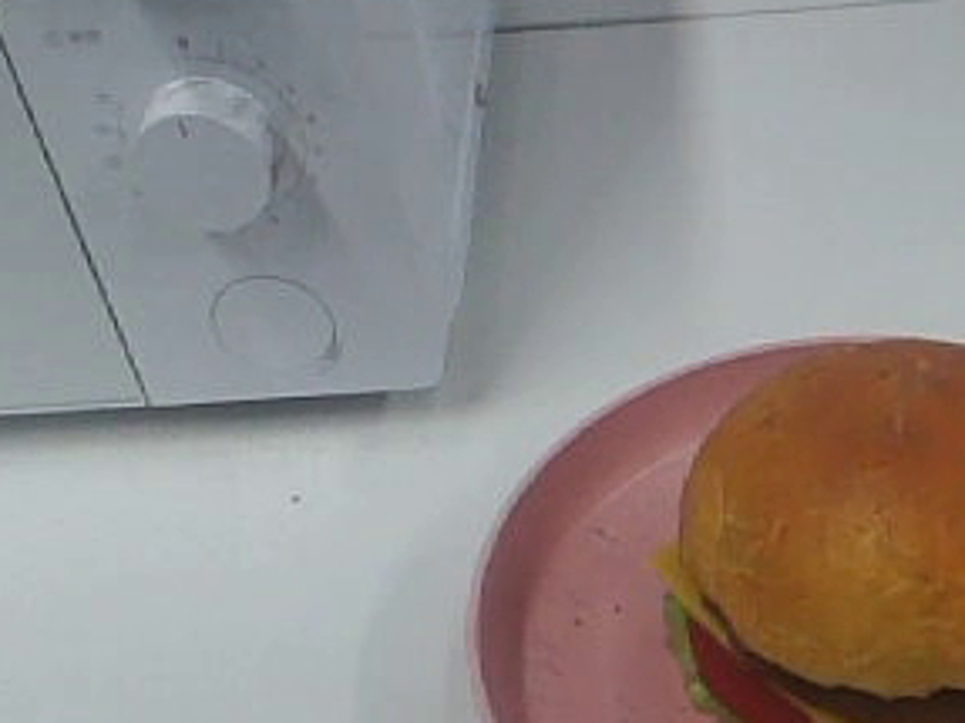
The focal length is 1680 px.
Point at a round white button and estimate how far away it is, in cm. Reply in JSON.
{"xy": [274, 324], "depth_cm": 49.4}
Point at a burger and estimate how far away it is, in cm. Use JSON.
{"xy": [902, 566], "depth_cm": 34.7}
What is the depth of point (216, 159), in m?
0.434
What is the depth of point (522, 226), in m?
0.606
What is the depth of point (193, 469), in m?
0.528
